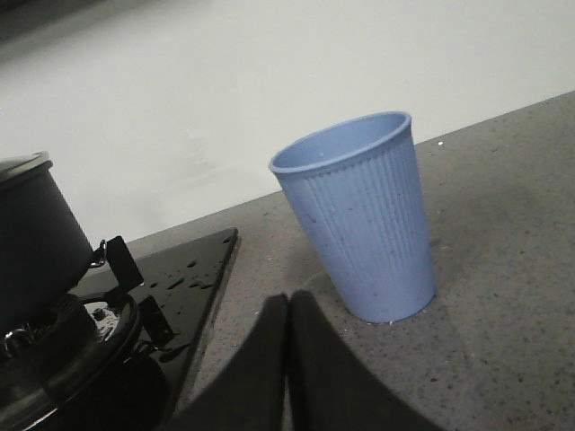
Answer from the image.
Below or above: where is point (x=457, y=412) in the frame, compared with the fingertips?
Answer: Below.
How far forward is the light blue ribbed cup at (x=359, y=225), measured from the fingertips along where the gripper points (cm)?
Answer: 10.7 cm.
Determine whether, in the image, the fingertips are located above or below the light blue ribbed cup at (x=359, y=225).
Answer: Below.
